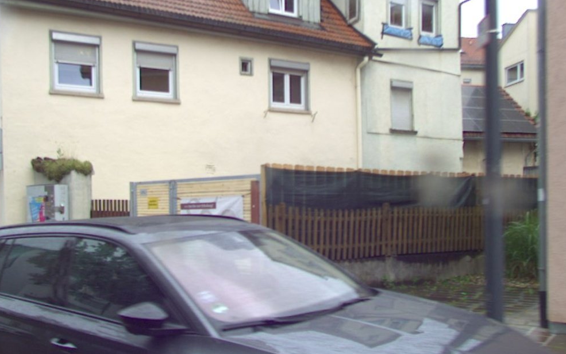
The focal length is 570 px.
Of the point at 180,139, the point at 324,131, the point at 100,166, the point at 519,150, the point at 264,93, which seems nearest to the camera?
the point at 100,166

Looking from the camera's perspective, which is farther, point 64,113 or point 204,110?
point 204,110

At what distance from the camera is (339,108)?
16213mm

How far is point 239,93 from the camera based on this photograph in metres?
14.5

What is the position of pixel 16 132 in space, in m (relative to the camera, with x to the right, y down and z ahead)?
(-5.53, -0.91, 11.46)

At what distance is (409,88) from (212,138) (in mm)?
6827

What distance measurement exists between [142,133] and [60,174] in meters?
2.44

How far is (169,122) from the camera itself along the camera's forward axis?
43.9 ft

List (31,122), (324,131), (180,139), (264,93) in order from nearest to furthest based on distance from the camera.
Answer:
(31,122)
(180,139)
(264,93)
(324,131)

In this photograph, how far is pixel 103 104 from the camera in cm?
1251

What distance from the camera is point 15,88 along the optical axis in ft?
37.8

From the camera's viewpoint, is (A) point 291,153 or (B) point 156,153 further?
(A) point 291,153

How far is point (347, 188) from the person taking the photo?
9.63 metres

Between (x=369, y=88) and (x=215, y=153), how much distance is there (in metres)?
5.30

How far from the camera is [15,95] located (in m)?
11.5

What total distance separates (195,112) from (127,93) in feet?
5.57

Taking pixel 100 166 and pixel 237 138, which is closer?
pixel 100 166

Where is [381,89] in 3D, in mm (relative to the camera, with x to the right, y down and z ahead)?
(2814, -2429, 17195)

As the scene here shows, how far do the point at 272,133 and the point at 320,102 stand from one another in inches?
69.5

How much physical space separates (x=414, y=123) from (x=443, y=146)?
1401 millimetres

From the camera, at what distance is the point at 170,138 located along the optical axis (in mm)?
13372

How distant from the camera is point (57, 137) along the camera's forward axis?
11.9m

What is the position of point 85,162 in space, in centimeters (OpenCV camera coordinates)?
(-433, -32, 1222)
